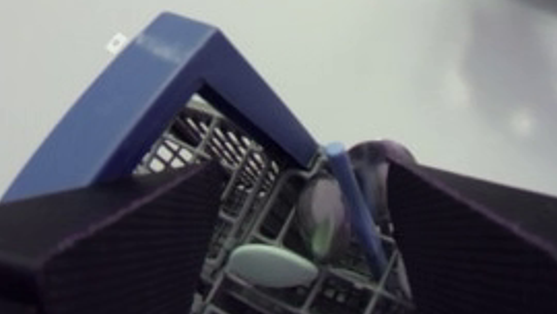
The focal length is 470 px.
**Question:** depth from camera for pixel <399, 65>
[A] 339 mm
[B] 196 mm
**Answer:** [A] 339 mm

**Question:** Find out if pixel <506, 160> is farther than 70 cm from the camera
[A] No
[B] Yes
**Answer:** [A] No

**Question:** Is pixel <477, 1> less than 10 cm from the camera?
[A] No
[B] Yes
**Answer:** [A] No

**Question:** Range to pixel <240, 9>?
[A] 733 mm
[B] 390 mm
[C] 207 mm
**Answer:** [B] 390 mm

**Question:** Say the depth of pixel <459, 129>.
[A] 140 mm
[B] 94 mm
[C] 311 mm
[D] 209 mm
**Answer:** [C] 311 mm

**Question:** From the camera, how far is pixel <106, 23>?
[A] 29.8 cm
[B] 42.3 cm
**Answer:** [B] 42.3 cm

